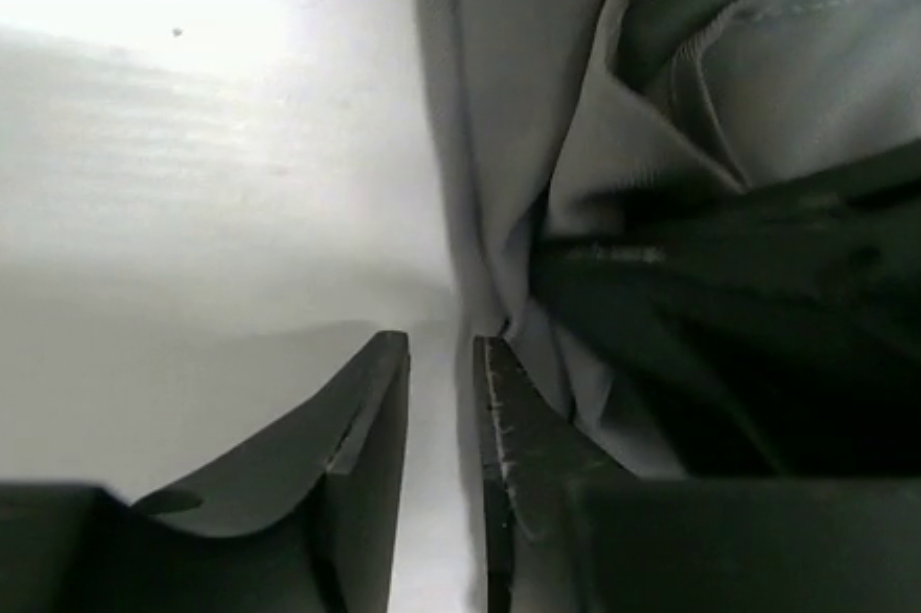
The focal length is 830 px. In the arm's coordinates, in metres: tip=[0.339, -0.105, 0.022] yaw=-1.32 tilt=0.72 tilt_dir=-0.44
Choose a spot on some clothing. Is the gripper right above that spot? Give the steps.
Clothing: at (903, 26)
Where the gripper would land: (406, 325)
Offset right in the image ~ 0.110 m
Offset up in the image ~ 0.054 m
Image right, in the arm's axes = (cos(yaw), sin(yaw)) = (cos(-1.32), sin(-1.32)) = (0.248, -0.969)
Image up, in the arm's axes = (-sin(yaw), cos(yaw)) = (0.969, 0.248)
Move = offset right * image right + offset up * image up = 0.110 * (0.248, -0.969) + 0.054 * (0.969, 0.248) = (0.080, -0.093) m
Goal = tip + move = (0.339, -0.105) + (0.080, -0.093) = (0.419, -0.198) m
Length of the move = sqrt(0.080**2 + (-0.093)**2) = 0.123 m
Lined up (within 0.02 m)? 0.123 >= 0.02, so no
